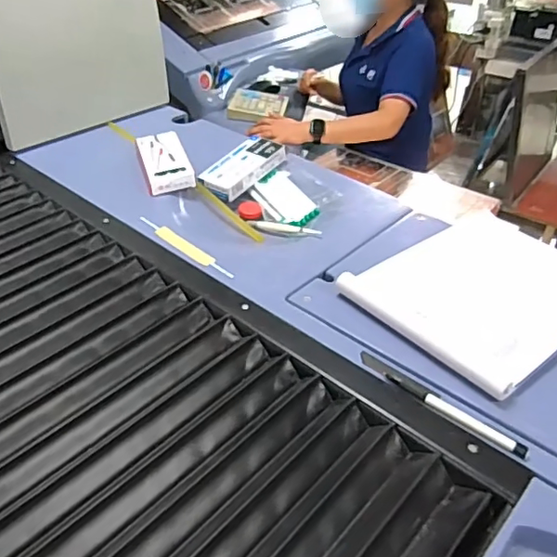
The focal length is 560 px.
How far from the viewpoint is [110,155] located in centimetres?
95.8

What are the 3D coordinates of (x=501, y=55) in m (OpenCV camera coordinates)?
(0.951, -0.960, 2.440)

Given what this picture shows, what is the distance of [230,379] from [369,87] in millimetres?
1288

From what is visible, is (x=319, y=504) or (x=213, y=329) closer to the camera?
(x=319, y=504)

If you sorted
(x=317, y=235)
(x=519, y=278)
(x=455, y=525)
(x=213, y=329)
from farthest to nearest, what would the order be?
(x=317, y=235), (x=519, y=278), (x=213, y=329), (x=455, y=525)

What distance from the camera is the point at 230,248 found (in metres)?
0.761

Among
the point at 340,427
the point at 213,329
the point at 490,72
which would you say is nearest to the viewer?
the point at 340,427

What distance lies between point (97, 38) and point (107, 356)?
68.5cm

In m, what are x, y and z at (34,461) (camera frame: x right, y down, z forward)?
(-0.219, 0.164, 0.490)

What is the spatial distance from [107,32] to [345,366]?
79.1cm

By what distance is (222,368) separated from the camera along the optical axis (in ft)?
1.943

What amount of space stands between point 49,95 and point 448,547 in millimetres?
927

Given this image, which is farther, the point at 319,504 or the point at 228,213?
the point at 228,213

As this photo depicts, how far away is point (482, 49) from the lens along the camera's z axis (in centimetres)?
243.7

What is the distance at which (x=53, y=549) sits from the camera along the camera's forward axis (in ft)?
1.421

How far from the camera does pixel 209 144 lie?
3.056ft

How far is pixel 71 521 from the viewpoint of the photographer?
0.452m

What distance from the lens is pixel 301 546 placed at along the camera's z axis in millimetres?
448

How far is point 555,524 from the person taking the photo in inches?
18.27

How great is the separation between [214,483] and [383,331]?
0.254 meters

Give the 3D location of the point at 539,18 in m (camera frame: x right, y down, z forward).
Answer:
(1.061, -1.066, 2.329)

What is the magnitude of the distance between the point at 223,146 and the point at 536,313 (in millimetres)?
542

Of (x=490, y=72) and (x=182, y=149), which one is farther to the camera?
(x=490, y=72)
